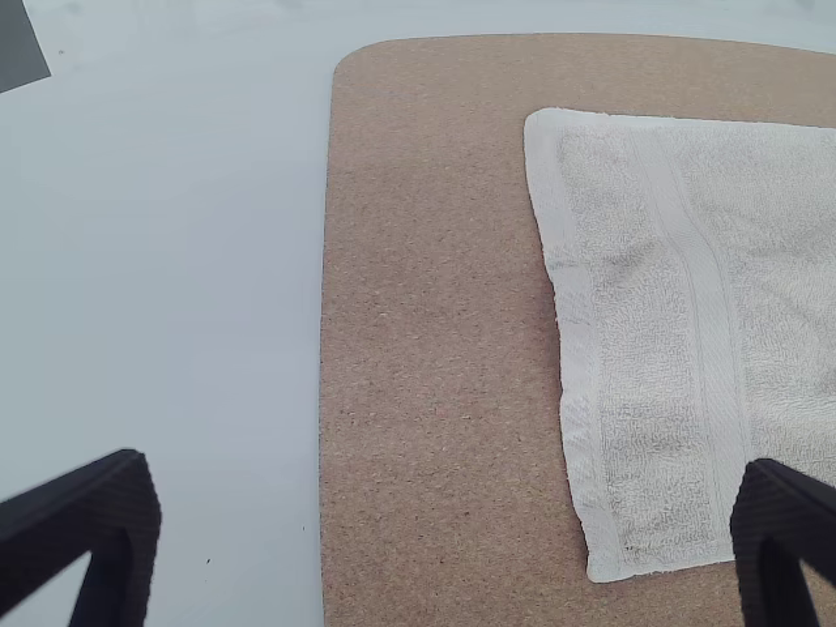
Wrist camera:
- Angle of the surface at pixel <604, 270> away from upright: 90 deg
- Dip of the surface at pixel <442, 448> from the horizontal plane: 0 deg
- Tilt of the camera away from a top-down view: 33 deg
